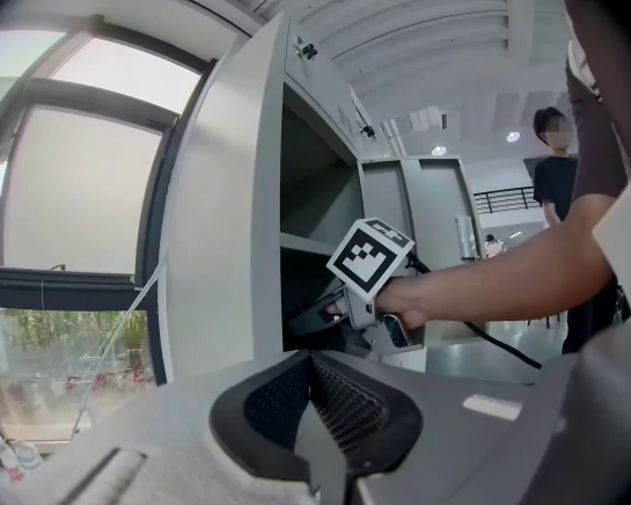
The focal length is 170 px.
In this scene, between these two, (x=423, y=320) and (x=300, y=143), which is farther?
(x=300, y=143)

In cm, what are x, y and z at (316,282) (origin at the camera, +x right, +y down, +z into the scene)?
(0.3, 7.5, 43.9)

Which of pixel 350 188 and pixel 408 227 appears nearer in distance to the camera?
pixel 408 227

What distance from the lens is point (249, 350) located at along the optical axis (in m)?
0.111

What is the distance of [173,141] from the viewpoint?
0.608 meters

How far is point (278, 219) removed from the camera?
15.2 cm

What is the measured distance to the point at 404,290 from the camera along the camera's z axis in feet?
0.584

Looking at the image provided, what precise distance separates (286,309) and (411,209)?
414 mm

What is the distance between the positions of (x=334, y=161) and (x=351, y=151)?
0.205 ft

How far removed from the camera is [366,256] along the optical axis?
176mm

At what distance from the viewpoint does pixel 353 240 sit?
186 millimetres

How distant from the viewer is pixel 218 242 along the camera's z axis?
0.157 meters

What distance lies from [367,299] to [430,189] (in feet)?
1.110

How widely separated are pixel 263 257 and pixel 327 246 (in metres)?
0.209

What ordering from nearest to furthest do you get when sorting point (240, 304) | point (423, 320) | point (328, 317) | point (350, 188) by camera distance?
point (240, 304) → point (423, 320) → point (328, 317) → point (350, 188)

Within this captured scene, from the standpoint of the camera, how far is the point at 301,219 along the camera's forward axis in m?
0.496

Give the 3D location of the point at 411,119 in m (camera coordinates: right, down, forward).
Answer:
(2.378, -3.321, 3.520)

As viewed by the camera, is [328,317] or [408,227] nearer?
[328,317]

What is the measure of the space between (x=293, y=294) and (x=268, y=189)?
376 mm

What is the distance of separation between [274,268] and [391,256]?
0.361 ft

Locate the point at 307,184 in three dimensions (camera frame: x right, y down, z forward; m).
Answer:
(-0.023, -0.199, 0.497)

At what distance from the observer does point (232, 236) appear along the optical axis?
0.141 m

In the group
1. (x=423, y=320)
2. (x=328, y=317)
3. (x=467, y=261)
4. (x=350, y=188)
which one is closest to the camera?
(x=423, y=320)
